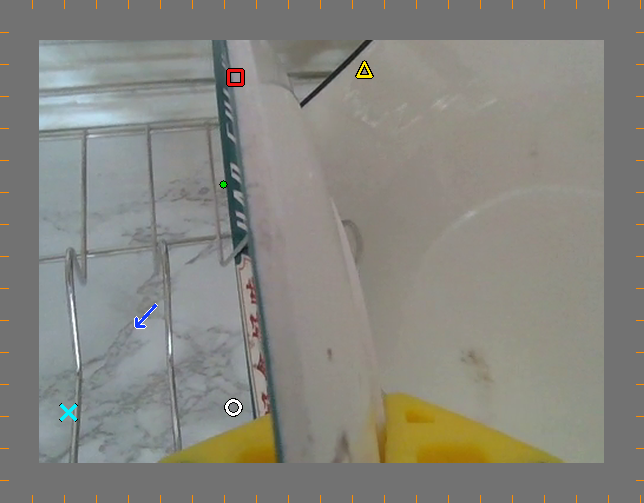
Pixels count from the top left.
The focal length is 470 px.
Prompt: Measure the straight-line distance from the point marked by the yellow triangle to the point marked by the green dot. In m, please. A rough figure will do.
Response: 0.12 metres

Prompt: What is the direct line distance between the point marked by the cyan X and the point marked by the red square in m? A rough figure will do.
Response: 0.22 metres

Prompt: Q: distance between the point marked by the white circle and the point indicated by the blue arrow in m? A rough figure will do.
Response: 0.06 metres

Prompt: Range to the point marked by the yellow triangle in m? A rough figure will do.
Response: 0.17 metres

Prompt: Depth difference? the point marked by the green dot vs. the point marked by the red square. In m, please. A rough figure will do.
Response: 0.20 metres

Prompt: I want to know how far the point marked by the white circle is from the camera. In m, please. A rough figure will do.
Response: 0.24 metres

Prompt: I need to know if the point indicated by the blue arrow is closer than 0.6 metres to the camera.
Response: yes

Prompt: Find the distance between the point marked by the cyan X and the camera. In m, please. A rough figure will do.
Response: 0.23 metres

